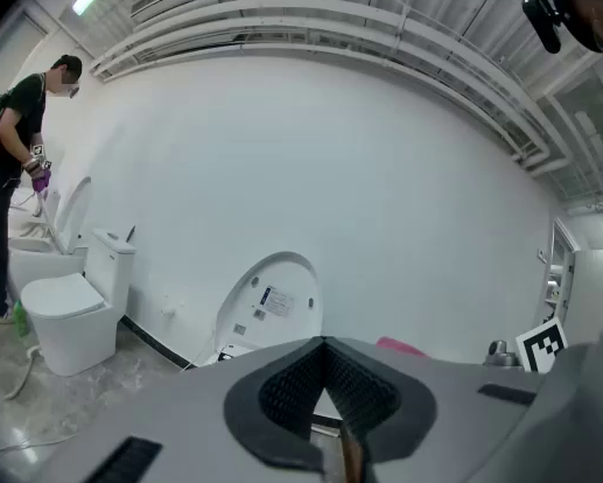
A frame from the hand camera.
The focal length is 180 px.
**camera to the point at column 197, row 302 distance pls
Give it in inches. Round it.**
38 in

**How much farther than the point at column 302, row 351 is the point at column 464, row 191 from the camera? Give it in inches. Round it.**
31 in

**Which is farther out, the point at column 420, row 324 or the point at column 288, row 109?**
The point at column 288, row 109

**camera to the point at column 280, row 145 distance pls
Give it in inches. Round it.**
40 in

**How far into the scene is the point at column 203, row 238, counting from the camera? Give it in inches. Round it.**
39 in

